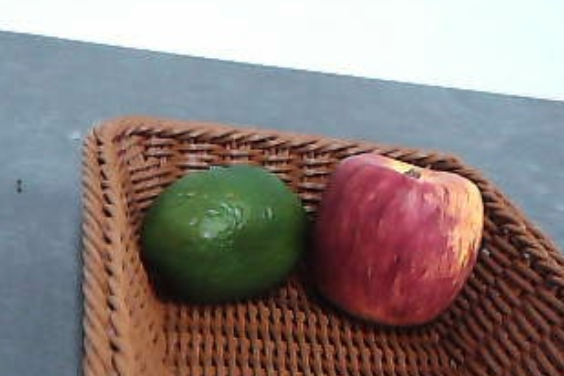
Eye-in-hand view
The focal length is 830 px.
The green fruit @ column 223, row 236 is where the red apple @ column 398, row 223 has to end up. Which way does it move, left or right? left
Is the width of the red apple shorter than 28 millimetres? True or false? false
